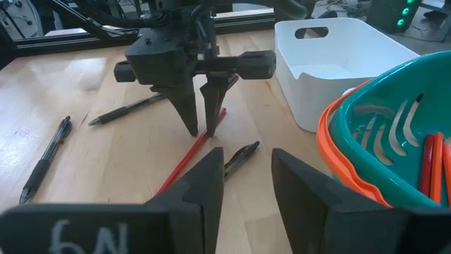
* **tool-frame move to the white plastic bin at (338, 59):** Right 0.19 meters, then up 0.03 meters, then forward 0.32 meters
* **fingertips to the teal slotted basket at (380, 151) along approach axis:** 0.12 meters
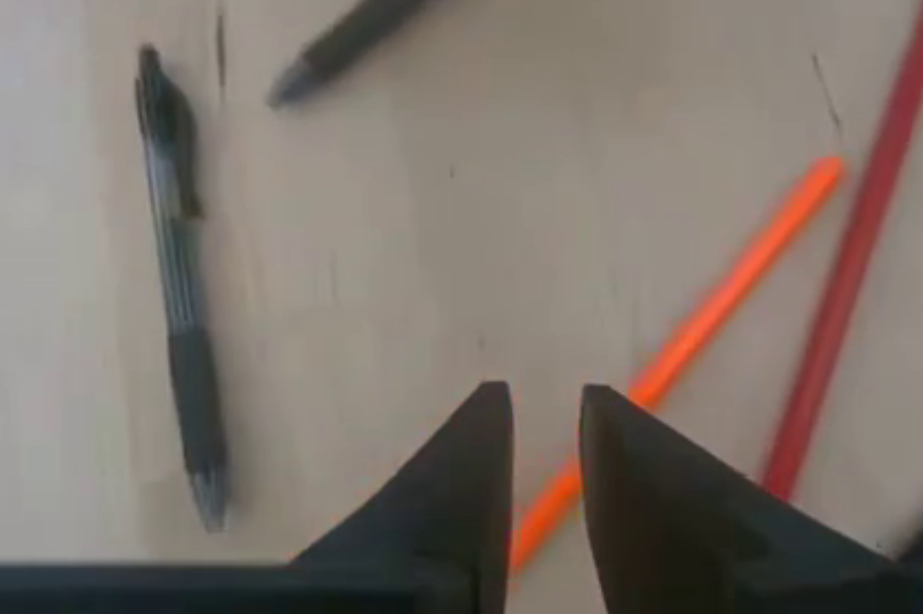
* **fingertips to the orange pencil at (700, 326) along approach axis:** 0.07 meters
